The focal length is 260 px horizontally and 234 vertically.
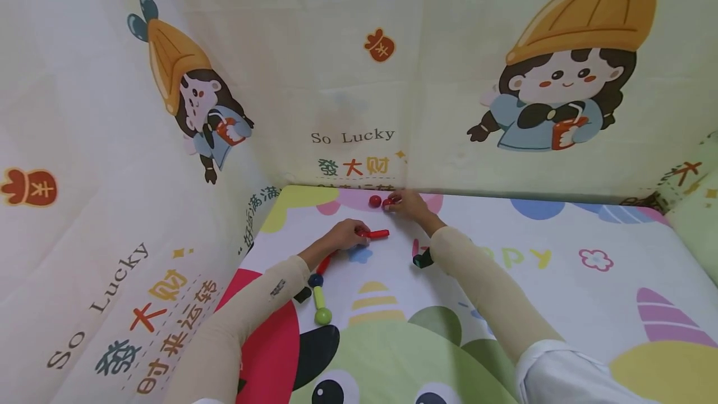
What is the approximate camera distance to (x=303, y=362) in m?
0.49

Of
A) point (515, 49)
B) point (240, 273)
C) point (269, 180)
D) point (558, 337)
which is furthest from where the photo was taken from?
point (269, 180)

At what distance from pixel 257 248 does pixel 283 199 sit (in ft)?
0.57

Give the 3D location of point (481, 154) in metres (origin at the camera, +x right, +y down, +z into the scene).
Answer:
(0.303, -0.131, 0.649)

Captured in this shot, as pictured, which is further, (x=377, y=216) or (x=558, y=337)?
(x=377, y=216)

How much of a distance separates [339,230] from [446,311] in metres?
0.28

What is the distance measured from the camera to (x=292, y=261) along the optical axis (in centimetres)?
45.7

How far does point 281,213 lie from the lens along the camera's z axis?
2.394 ft

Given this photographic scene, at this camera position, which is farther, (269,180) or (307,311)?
(269,180)

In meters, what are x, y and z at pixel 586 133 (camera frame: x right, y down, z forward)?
(0.498, -0.167, 0.571)

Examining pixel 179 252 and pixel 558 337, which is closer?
pixel 558 337

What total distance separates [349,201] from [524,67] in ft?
1.67

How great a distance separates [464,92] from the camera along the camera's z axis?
0.55 metres

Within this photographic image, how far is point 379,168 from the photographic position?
2.427 feet

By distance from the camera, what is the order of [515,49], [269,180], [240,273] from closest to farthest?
[515,49] → [240,273] → [269,180]

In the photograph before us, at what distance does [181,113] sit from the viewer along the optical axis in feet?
1.67

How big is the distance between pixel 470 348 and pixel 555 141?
0.52 metres

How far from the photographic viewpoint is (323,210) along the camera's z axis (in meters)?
0.73

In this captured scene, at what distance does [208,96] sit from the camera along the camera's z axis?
62.1 centimetres

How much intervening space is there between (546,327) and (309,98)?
0.61 m

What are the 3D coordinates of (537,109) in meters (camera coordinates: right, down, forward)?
(0.371, -0.215, 0.543)

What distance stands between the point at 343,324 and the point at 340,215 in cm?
30.4

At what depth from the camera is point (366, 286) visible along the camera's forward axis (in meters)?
0.57
